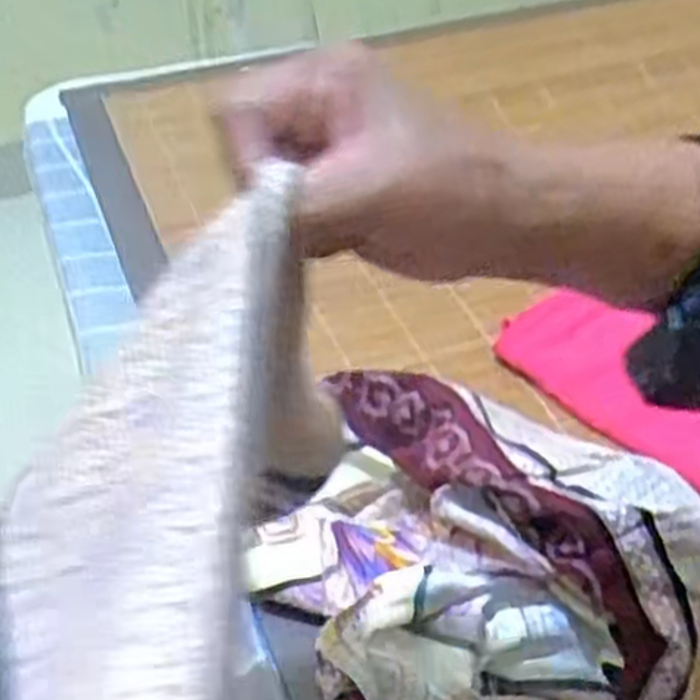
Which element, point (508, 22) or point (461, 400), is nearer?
point (461, 400)

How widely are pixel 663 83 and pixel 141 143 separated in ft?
2.056

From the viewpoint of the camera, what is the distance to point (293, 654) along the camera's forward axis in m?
0.610

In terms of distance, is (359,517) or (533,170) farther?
(359,517)

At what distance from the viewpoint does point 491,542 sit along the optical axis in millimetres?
587

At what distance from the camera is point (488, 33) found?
4.089 feet

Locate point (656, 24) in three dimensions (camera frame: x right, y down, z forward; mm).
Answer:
(372, -395, 1327)

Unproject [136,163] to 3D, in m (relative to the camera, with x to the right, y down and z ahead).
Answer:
(-0.219, -0.190, 1.054)

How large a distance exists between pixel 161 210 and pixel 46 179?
0.465 ft

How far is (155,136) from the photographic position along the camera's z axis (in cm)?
112.5

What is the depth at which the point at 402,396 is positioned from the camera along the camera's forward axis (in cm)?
68.2

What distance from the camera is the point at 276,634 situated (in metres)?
0.612

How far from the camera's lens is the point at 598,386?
0.767 m

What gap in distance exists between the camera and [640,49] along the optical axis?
1300 millimetres

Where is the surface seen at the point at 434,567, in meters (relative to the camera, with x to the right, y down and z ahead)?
(0.049, 0.125, 0.582)

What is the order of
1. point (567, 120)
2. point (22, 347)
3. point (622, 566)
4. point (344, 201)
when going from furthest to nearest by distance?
point (22, 347)
point (567, 120)
point (622, 566)
point (344, 201)

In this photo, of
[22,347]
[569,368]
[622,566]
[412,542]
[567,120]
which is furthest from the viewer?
[22,347]

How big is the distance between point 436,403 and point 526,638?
15.6 centimetres

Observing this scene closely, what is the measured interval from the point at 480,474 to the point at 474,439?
39mm

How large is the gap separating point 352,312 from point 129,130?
43.0 cm

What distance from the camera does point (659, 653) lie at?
21.20 inches

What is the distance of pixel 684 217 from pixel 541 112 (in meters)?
0.870
